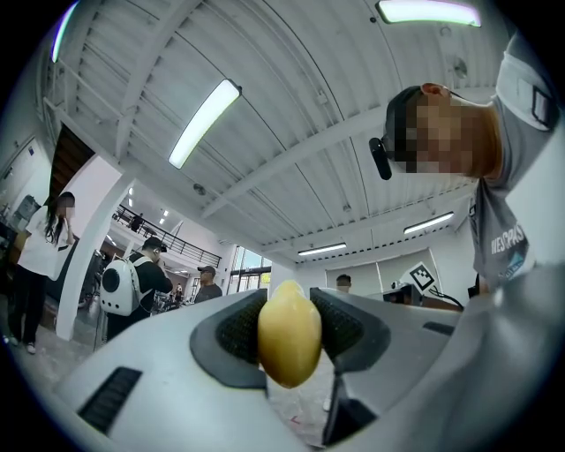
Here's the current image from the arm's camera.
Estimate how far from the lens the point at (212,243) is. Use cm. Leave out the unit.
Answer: 729.8
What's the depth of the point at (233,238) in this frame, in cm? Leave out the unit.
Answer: 300.2
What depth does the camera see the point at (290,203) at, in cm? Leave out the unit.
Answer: 223.8
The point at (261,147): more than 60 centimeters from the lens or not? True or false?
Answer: True
